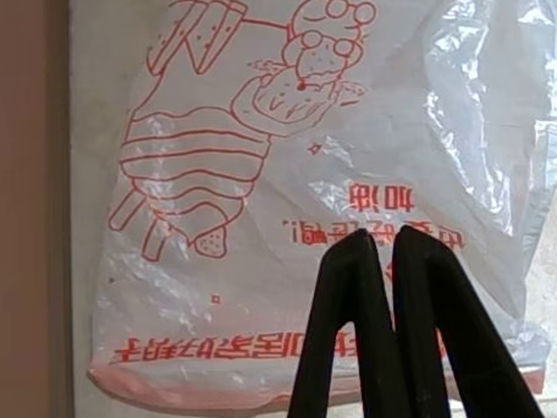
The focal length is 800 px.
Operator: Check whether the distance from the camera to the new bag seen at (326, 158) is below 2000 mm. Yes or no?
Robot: Yes.
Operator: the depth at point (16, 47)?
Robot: 26.5 in.
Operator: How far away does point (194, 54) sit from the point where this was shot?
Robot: 29.1 in.
